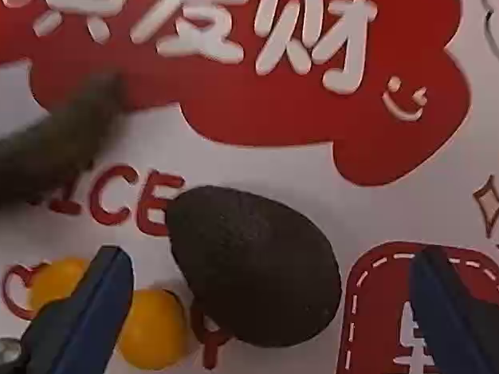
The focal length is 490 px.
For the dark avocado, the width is 5.8 cm.
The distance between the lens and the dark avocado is 17.5 cm.
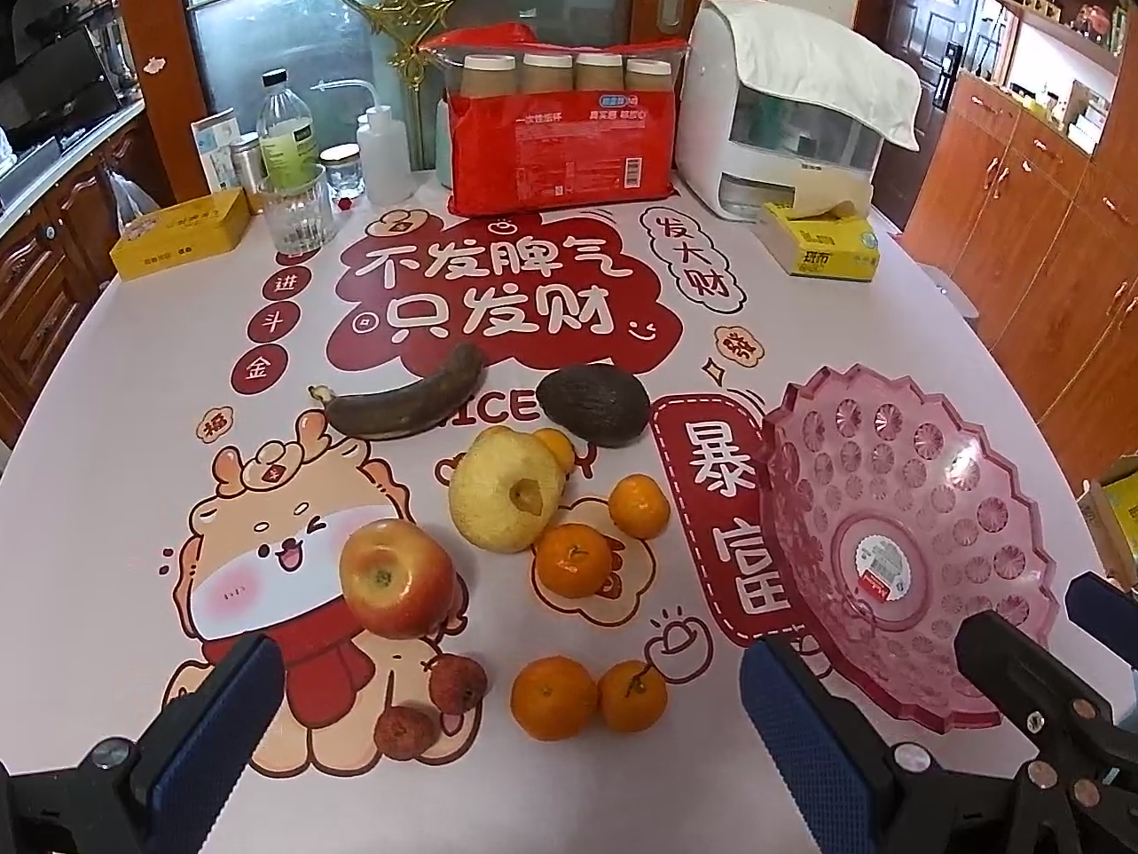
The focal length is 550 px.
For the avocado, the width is 7.8 cm.
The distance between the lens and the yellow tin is 53.8 cm.
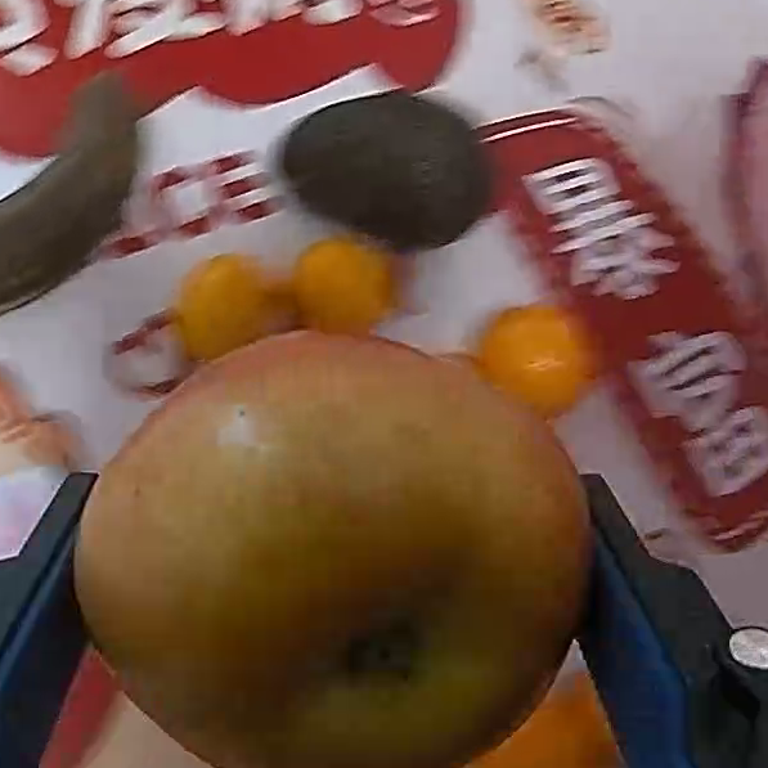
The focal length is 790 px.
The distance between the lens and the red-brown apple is 7.3 cm.
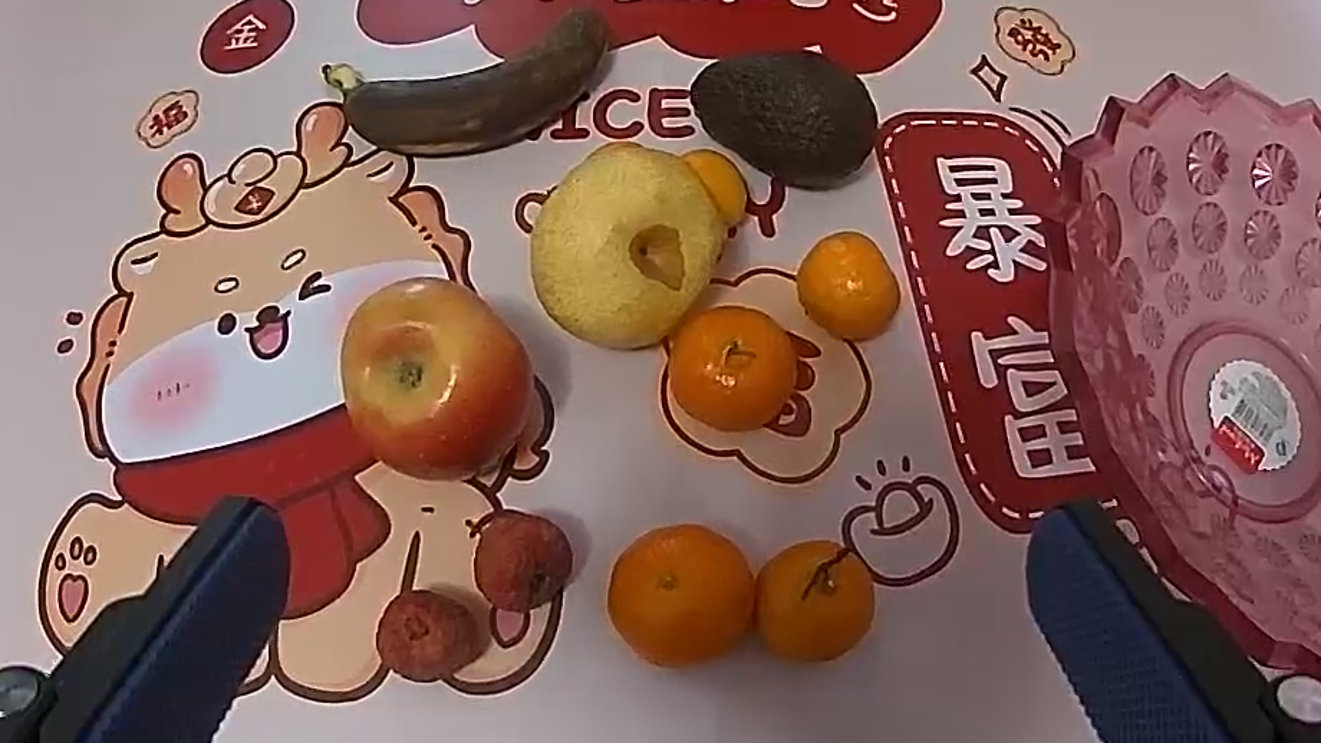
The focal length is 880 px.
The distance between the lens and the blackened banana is 37.4 cm.
